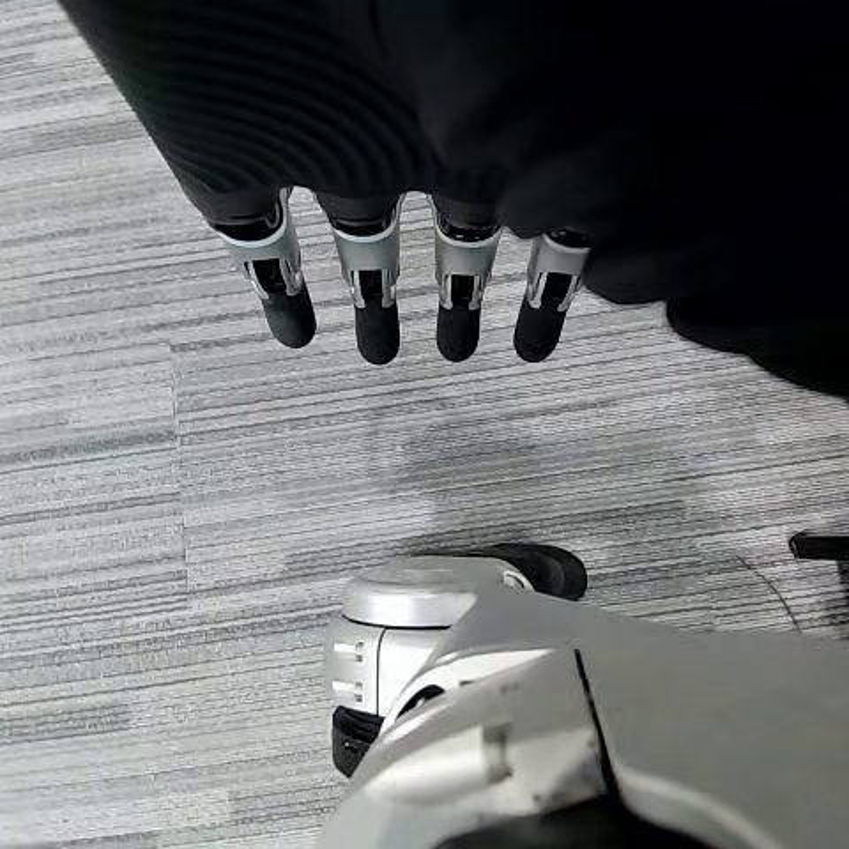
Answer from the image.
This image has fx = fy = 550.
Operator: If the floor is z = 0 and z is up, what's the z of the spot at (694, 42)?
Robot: ~542 mm
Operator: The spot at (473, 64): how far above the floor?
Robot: ~539 mm
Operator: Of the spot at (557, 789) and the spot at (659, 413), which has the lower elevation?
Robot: the spot at (659, 413)
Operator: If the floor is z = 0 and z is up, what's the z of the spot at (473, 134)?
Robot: ~531 mm
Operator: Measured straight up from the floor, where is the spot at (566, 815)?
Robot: ~481 mm
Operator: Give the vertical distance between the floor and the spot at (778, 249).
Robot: ~514 mm
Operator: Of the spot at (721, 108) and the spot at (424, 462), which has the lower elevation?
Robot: the spot at (424, 462)
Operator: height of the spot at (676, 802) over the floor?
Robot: ~491 mm
